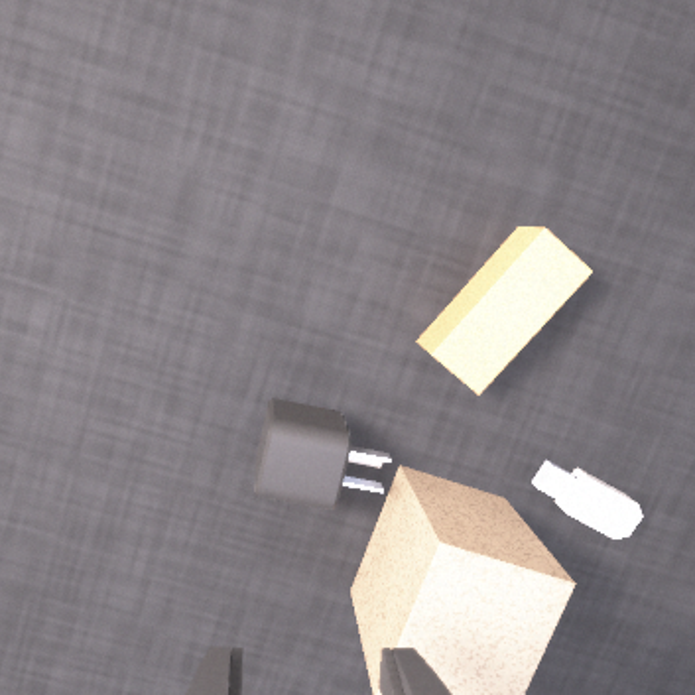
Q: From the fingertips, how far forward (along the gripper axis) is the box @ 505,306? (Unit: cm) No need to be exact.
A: ~12 centimetres
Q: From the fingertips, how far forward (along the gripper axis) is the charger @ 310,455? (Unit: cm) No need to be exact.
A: ~11 centimetres
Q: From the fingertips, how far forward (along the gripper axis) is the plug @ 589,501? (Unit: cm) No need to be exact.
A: ~14 centimetres
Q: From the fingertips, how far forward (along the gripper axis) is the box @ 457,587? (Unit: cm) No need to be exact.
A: ~8 centimetres
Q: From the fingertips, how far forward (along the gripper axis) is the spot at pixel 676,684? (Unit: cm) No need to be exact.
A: ~15 centimetres
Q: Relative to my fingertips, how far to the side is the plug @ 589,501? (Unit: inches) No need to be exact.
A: right by 5 inches
